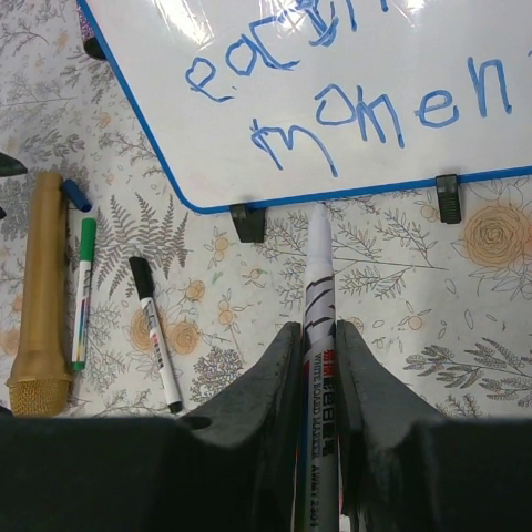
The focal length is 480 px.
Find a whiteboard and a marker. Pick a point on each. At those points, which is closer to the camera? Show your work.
Whiteboard: at (308, 100), depth ~ 29.9 cm
Marker: at (87, 249), depth ~ 44.7 cm
Comparison: 29.9 < 44.7
Closer: whiteboard
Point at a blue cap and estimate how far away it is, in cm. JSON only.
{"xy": [70, 188], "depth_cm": 46.6}
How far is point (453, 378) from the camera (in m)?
0.304
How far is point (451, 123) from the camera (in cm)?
28.3
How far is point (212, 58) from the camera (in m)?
0.300
